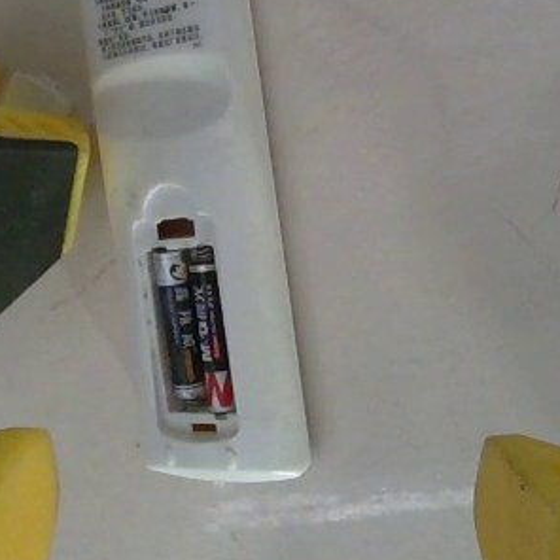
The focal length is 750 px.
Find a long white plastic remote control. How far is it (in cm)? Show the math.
Position in the image: (178, 31)
Edges: (103, 162), (270, 139)
Size in pixels = sqrt((270 - 103)^2 + (162 - 139)^2) = 169 px
Real size ≈ 4.7 cm
Depth = focal length * real size / size in pixels = 750 * 4.7 / 169 = 20.9 cm
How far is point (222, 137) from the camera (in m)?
0.19
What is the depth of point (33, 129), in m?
0.19
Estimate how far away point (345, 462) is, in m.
0.21
